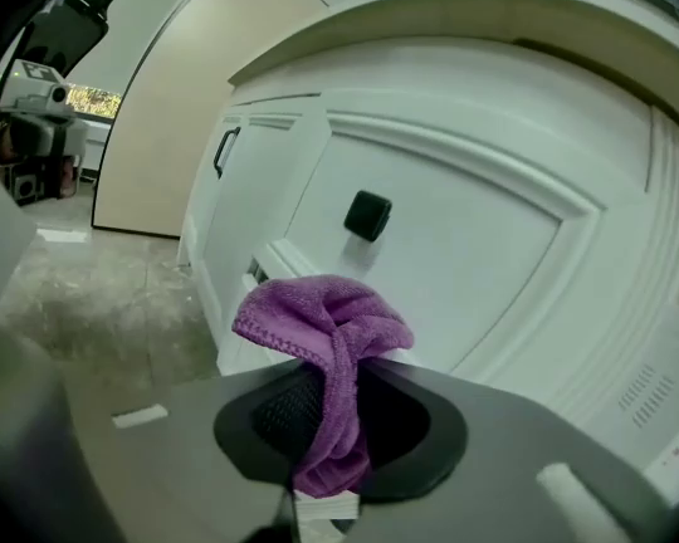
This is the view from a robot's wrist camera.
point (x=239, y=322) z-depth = 8cm
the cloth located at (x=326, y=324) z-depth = 10cm
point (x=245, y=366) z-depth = 26cm
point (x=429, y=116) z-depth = 10cm
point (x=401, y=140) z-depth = 12cm
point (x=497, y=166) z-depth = 8cm
